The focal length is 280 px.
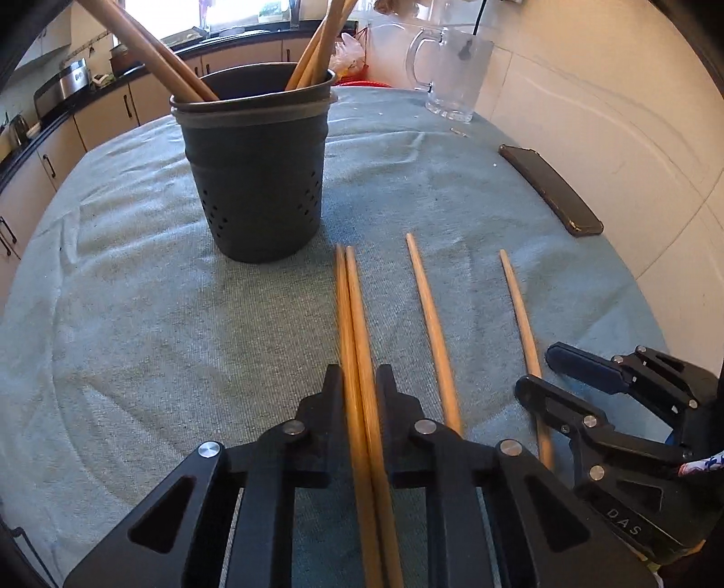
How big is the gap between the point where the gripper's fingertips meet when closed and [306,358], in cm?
2.7

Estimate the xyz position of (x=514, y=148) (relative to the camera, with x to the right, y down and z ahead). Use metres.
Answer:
(0.211, -0.209, 0.296)

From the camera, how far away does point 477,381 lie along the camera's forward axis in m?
0.134

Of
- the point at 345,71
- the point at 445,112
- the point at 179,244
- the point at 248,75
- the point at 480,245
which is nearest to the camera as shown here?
the point at 248,75

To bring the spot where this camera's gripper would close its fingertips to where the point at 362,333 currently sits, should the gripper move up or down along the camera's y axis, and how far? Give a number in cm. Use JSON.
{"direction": "up", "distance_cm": 1.9}

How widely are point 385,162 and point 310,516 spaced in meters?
0.265

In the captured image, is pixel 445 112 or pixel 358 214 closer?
pixel 358 214

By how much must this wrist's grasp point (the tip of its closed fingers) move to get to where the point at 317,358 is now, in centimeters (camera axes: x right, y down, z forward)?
(-2.0, -0.7, 0.2)

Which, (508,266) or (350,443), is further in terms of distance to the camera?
(508,266)

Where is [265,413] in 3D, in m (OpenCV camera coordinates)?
(-0.043, 0.051, 0.115)

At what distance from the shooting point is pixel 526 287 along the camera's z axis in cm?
17.3

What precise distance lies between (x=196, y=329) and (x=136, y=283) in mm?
65

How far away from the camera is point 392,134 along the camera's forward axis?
0.269 meters

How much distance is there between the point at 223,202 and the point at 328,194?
97 millimetres

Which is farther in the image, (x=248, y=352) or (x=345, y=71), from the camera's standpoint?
(x=345, y=71)

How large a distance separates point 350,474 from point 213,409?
70mm

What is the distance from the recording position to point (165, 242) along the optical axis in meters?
0.159

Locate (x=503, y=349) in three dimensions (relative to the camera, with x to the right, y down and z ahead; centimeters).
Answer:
(8.4, 2.8, 14.6)

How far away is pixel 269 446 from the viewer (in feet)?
0.226

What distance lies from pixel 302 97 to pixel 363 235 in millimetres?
104

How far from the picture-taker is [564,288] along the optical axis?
17.9cm

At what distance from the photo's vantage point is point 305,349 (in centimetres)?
13.4

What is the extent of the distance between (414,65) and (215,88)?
0.386m

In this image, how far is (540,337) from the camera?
0.153m

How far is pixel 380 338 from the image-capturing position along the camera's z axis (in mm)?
142

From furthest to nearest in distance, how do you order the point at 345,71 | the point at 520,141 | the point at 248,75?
the point at 345,71 > the point at 520,141 > the point at 248,75

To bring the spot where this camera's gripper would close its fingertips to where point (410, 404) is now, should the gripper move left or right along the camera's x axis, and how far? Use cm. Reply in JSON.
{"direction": "right", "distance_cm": 1.8}
